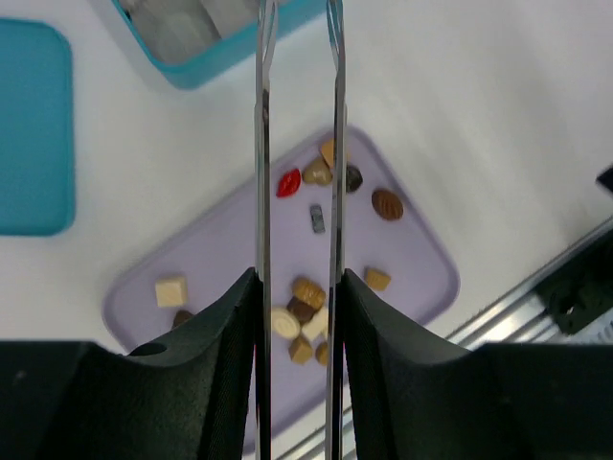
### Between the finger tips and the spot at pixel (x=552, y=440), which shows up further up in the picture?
The finger tips.

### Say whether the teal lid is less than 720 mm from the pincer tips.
Yes.

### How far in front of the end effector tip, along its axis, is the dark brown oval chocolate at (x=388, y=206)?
170 mm.

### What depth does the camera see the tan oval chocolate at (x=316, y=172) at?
354 mm.

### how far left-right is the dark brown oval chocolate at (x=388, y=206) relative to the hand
Right 83 mm.

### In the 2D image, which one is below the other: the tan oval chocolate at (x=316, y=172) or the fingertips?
The fingertips.

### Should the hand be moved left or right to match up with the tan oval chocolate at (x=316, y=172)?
Right.

